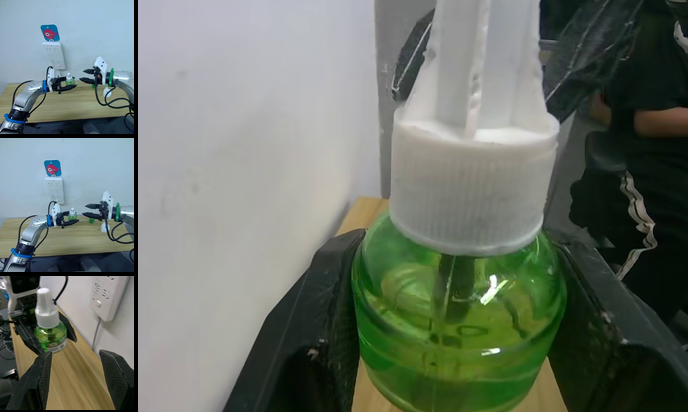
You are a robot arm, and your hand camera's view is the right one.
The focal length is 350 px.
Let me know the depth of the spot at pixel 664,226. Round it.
88 cm
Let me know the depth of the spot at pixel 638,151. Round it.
92 cm
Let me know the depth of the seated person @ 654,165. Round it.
91 cm
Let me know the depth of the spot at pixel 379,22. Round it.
61 cm
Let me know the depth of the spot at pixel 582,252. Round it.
7 cm
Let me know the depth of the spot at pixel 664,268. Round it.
89 cm
